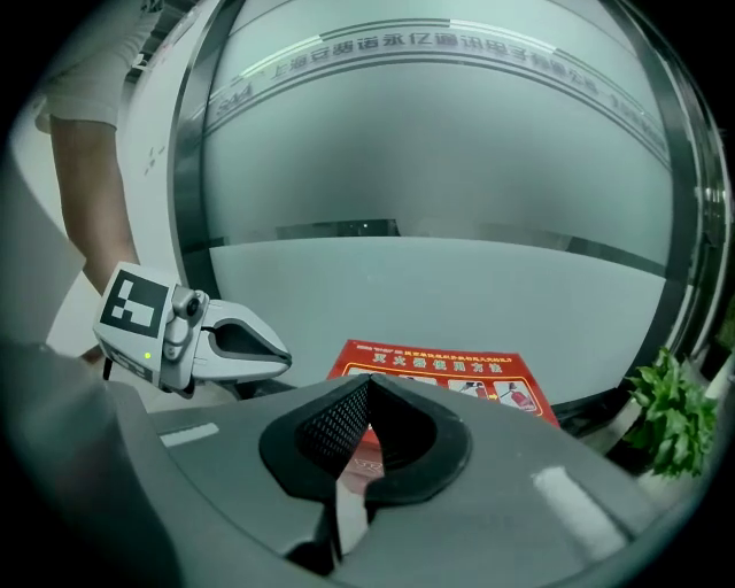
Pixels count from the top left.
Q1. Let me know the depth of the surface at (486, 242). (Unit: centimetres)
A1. 34.0 cm or so.

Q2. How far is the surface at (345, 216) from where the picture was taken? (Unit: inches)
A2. Its depth is about 15.4 in.

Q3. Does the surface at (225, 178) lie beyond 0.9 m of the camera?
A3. no

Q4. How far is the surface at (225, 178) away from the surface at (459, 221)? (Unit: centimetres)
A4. It's about 71.9 cm.

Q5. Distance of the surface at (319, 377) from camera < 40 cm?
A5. no

